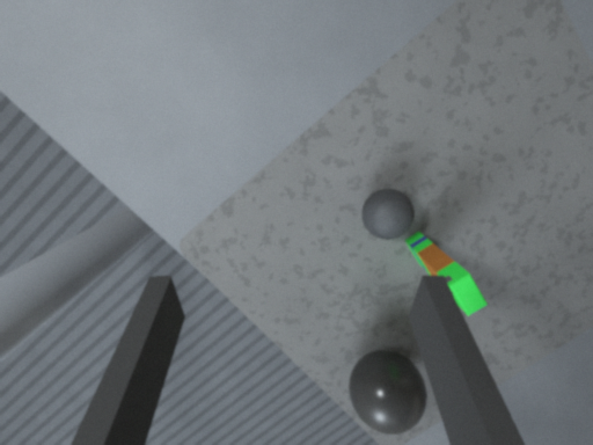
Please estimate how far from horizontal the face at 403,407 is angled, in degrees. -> 23
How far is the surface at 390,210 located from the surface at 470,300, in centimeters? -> 7.8
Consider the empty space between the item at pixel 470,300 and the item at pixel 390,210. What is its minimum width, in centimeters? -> 1.7
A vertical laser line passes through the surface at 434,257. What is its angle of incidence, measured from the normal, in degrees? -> 90
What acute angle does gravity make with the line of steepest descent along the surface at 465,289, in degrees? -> 90
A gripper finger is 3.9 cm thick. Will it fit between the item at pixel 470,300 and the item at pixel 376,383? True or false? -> True
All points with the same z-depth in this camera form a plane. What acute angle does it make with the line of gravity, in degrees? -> 73
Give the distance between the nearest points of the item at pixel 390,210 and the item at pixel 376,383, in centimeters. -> 10.6
